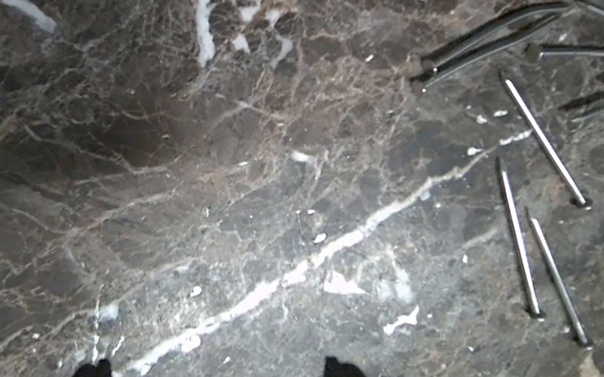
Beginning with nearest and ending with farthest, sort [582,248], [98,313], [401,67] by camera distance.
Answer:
[98,313]
[401,67]
[582,248]

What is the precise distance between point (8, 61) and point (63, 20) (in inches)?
0.91

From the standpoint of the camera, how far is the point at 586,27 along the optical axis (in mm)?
210

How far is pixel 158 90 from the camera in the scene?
0.150 m

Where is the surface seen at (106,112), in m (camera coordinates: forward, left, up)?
(0.145, 0.071, 0.026)

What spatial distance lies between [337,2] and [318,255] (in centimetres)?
9.6

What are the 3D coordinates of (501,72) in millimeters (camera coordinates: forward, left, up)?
(200, -83, 48)

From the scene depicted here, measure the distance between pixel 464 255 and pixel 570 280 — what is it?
2.38 inches

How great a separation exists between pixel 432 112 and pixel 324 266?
76 mm

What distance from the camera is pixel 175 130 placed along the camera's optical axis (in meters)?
0.156

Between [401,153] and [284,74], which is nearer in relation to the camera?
[284,74]

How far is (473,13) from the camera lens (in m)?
0.189

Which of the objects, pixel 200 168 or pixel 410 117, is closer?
pixel 200 168

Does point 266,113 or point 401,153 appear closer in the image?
point 266,113

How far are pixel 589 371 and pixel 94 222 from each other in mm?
250

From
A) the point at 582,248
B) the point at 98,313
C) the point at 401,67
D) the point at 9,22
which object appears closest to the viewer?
the point at 9,22

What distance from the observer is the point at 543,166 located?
0.718 feet

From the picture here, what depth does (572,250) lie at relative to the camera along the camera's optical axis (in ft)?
0.774

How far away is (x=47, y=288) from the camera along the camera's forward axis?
15.2cm

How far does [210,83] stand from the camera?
0.156 metres

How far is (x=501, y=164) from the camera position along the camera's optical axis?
0.210 metres

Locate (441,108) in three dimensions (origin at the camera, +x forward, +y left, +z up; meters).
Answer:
(0.194, -0.057, 0.033)
